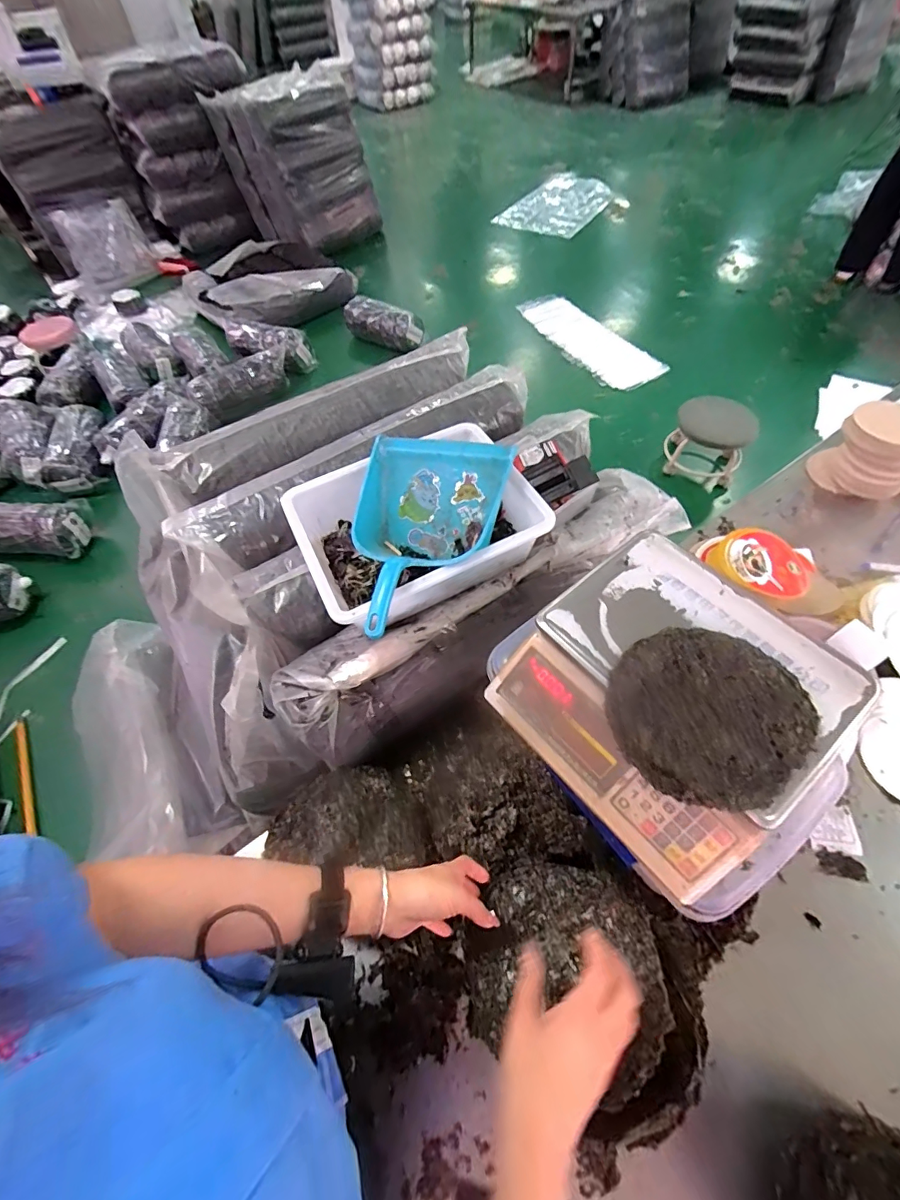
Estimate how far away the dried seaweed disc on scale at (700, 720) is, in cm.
48.8
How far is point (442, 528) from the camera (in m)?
0.65
